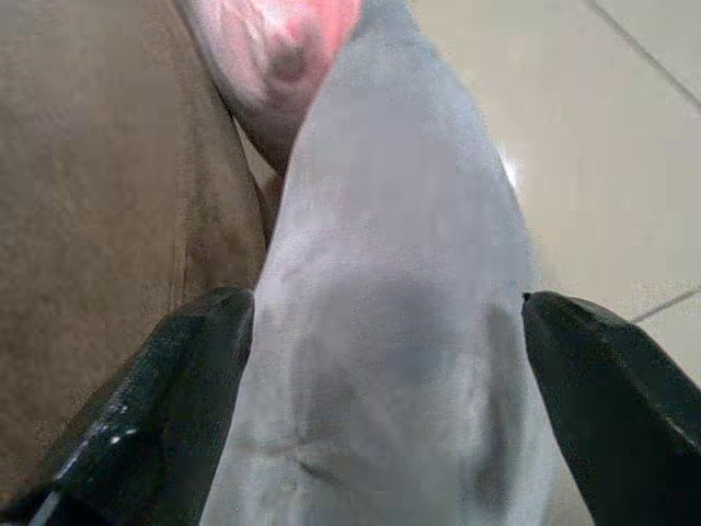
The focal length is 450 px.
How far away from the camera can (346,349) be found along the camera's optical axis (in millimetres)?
111

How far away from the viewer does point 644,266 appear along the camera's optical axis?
0.484m

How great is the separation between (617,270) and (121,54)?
1.625 ft

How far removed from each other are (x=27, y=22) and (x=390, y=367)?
0.197m

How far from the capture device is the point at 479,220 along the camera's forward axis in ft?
0.435

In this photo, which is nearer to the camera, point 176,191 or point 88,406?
point 88,406

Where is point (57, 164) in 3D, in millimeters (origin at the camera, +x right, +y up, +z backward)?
(-106, 35, -160)

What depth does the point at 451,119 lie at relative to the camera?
15.5cm

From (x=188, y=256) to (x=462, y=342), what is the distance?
11.4 centimetres

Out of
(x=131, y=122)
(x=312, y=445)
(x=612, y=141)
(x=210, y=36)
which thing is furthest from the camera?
(x=612, y=141)

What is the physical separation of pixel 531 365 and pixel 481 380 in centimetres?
1.3

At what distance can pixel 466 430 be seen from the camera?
104mm

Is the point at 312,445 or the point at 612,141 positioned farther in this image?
the point at 612,141

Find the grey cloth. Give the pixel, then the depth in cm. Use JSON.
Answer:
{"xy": [394, 330], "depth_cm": 11.1}

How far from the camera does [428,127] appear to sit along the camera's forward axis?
14.7 cm

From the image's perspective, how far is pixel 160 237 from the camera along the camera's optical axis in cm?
17.0

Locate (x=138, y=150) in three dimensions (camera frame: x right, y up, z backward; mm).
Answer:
(-86, 45, -178)

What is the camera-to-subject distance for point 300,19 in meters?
0.208
